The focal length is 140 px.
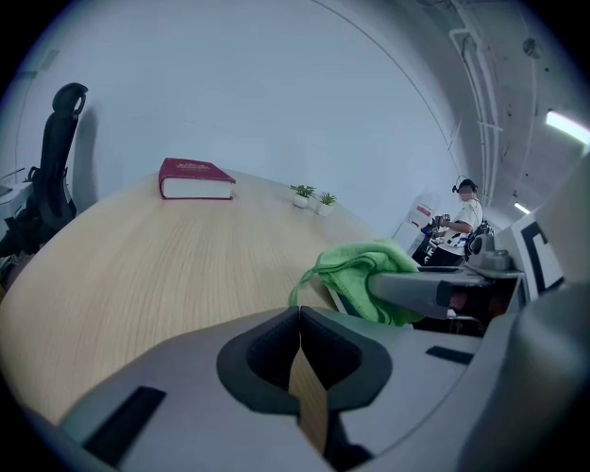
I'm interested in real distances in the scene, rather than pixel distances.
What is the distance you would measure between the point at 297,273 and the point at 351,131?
3.671 feet

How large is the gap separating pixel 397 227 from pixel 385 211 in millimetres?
445

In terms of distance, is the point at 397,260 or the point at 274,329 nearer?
the point at 274,329

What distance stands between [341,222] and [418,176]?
1617mm

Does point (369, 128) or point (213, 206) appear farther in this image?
point (369, 128)

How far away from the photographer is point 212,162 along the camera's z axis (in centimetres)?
72.2

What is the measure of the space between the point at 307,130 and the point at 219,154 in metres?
0.559

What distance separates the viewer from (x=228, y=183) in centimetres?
33.8

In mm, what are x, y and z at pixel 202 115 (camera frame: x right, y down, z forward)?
(-517, -668, 568)

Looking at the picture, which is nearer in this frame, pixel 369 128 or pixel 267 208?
pixel 267 208

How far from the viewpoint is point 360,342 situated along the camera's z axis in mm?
54

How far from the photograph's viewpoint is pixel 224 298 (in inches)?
5.36

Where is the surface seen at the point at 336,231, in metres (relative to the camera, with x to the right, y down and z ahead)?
(0.133, -0.014, 0.447)

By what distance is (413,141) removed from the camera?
1.035 metres

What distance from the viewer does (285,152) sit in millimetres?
823

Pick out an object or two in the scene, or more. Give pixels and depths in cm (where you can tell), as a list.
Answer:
- cloth [357, 273]: 13.6 cm
- person [463, 216]

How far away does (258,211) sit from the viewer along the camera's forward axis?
1.190ft

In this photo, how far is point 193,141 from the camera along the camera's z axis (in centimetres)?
62.4
